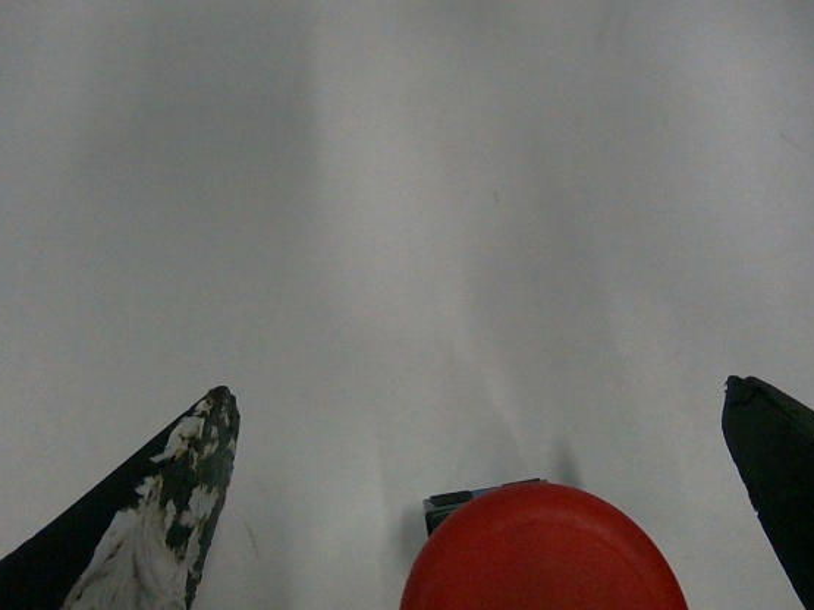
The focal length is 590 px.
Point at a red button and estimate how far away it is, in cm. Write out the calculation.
Position in the image: (531, 544)
Edges: (426, 546), (654, 546)
Apparent size = 654 - 426 = 228 px
True size ≈ 3.2 cm
Distance = focal length * true size / apparent size = 590 * 3.2 / 228 = 8.3 cm
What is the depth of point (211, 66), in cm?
19.5
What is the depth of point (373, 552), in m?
0.14
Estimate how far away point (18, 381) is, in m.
0.15
